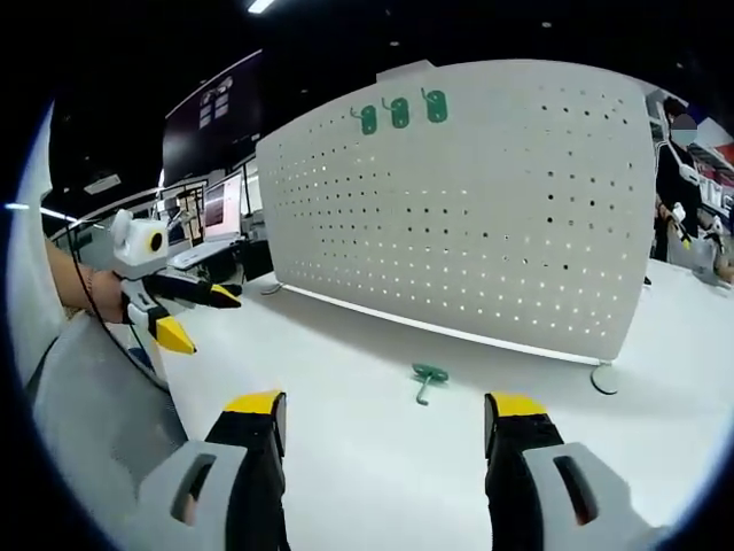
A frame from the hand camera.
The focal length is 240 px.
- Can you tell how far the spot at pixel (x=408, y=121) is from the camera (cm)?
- 26.3 cm.
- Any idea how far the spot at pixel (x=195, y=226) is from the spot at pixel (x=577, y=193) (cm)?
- 531.7 cm.
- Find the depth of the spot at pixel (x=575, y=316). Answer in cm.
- 22.8 cm.
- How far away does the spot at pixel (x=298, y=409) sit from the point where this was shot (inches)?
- 9.3 in.
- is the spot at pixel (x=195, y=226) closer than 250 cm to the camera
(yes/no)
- No.
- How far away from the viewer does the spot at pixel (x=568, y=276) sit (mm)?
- 221 mm.
